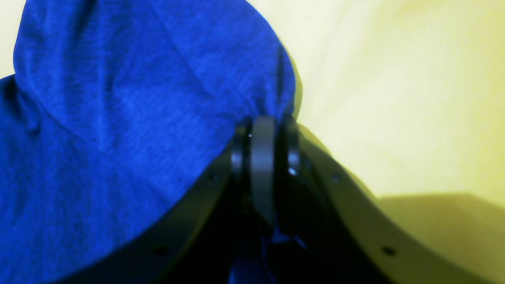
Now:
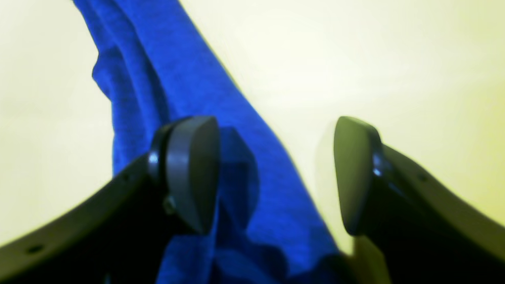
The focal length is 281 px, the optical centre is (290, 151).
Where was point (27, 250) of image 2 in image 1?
on the gripper
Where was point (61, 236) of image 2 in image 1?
on the gripper
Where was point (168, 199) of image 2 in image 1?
on the gripper
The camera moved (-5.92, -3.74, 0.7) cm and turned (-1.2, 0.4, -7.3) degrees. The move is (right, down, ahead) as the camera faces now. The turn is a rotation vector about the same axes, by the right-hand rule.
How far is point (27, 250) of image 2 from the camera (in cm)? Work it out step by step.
In image 1: it moves with the camera, so can't triangulate
Estimated depth ≈ 5.2 cm
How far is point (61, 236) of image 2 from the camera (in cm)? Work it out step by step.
In image 1: it moves with the camera, so can't triangulate
Estimated depth ≈ 5.6 cm
